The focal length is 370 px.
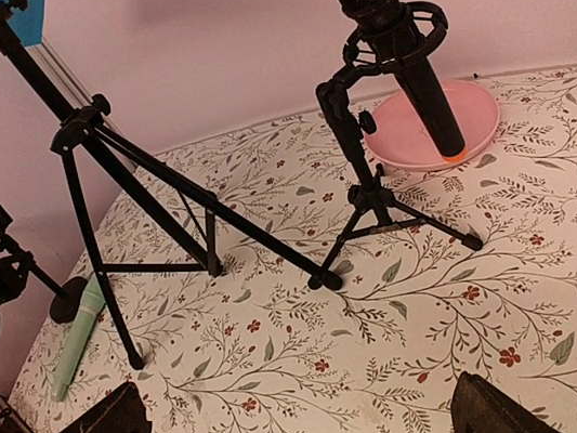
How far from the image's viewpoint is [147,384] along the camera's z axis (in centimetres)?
42.9

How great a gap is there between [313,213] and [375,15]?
28.9cm

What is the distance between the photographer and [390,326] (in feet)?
1.114

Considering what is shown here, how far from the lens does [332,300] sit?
0.392 metres

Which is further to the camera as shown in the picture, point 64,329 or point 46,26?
point 46,26

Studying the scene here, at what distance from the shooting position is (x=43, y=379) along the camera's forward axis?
1.772 feet

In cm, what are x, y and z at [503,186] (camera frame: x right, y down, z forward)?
(24.8, -3.4, 37.4)

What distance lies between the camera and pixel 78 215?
0.354m

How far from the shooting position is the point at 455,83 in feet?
1.627

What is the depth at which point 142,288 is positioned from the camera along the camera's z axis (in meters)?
0.570

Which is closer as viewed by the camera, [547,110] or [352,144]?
[352,144]

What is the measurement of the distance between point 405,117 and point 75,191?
1.497 feet

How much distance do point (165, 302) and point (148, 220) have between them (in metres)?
0.246

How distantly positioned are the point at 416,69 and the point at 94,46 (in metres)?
0.752

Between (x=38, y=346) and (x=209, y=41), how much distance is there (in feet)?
2.347

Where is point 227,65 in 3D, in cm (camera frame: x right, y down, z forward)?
(-12.1, -29.8, 68.1)

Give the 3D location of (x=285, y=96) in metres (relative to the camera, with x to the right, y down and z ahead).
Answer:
(-0.007, -0.238, 0.708)

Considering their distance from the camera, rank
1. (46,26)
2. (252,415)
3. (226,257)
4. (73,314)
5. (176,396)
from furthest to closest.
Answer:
(46,26) > (73,314) > (226,257) > (176,396) > (252,415)

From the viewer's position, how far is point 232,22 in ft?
1.977

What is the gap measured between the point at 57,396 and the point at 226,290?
1.187 ft

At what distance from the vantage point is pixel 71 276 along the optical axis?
28.88 inches

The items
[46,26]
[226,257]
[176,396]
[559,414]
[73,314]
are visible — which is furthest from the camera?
[46,26]

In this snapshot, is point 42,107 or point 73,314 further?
point 42,107
